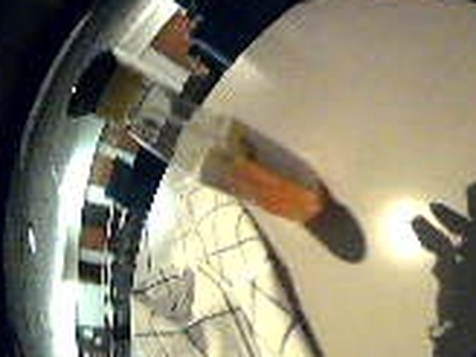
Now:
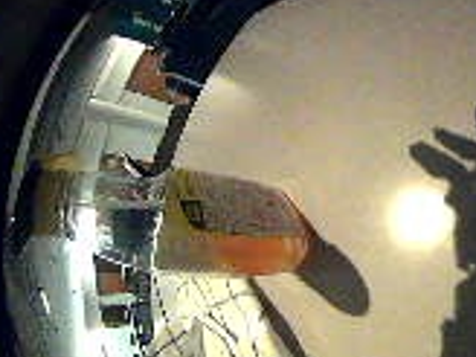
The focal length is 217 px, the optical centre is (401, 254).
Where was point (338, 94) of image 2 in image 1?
[366, 92]
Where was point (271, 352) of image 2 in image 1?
[269, 286]
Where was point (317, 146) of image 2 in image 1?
[342, 129]
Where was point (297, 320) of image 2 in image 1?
[296, 266]
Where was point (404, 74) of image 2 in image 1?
[421, 87]
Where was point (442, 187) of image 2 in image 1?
[435, 171]
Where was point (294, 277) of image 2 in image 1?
[302, 227]
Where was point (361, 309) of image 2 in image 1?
[358, 254]
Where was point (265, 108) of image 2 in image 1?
[298, 92]
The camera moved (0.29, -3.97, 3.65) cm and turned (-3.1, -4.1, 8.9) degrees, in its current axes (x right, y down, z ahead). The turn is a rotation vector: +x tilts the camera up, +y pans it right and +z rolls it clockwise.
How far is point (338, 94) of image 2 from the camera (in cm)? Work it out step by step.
Same point in image 1: (366, 92)
Lens distortion: too large to triangulate
Estimated depth ≈ 15.7 cm
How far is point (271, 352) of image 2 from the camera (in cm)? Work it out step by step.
Same point in image 1: (269, 286)
Lens distortion: too large to triangulate
Estimated depth ≈ 14.7 cm
